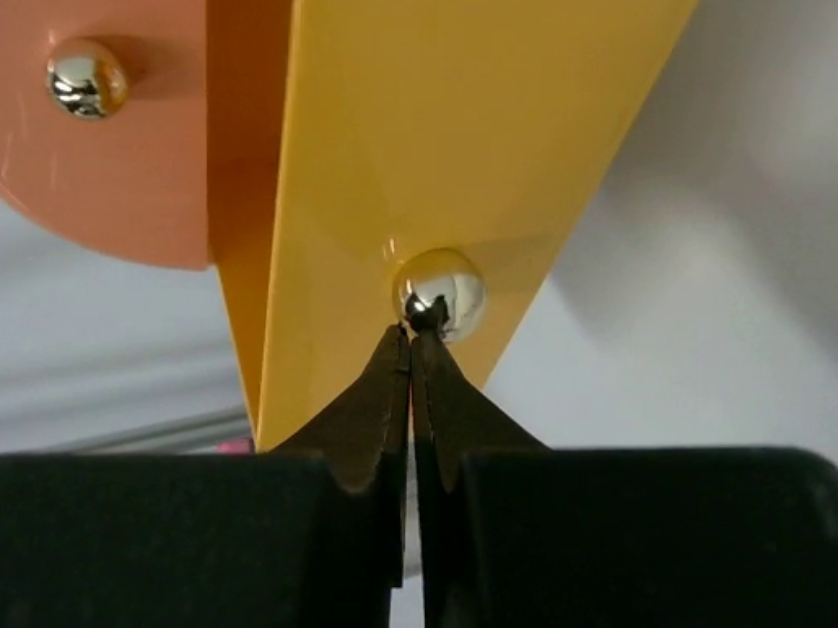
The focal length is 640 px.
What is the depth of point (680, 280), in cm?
26.1
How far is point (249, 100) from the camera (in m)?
0.238
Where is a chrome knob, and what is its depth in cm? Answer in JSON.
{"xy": [88, 83], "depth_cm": 17.7}
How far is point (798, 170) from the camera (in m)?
0.209
